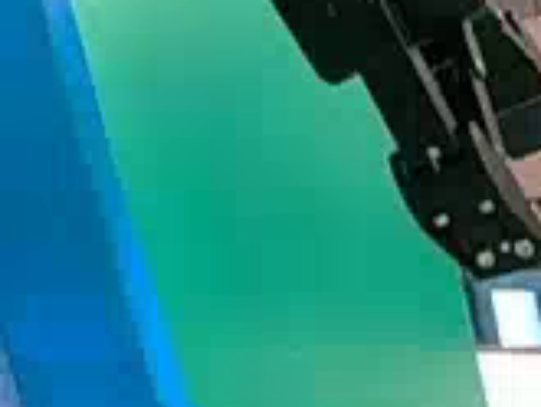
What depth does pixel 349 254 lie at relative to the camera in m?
0.775

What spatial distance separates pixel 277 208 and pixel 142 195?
188 mm

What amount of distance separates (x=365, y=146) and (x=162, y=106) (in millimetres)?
383

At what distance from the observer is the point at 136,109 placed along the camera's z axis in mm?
496

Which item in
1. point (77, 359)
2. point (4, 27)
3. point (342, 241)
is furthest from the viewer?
point (342, 241)

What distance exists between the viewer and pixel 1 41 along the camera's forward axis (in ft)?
0.991

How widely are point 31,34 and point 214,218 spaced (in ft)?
0.955

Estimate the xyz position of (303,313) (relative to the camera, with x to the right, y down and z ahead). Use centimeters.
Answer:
(2.8, 10.2, 67.5)

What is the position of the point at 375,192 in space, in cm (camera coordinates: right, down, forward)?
(12.1, -1.5, 86.5)

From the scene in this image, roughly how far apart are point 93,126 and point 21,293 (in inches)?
3.82

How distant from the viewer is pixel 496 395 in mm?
1415

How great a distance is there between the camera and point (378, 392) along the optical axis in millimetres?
793

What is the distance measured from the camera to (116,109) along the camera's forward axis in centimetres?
47.9

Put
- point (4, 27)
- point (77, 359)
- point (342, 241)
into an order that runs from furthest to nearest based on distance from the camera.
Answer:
point (342, 241)
point (77, 359)
point (4, 27)

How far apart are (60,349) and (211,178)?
0.826ft

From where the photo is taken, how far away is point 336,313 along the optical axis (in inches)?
28.84

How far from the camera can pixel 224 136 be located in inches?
23.40

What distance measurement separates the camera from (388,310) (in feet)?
2.785

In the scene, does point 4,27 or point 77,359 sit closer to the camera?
point 4,27

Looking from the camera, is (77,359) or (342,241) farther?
(342,241)

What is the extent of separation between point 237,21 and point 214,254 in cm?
22.1

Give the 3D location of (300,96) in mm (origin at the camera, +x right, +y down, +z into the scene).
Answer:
(27, -109, 725)
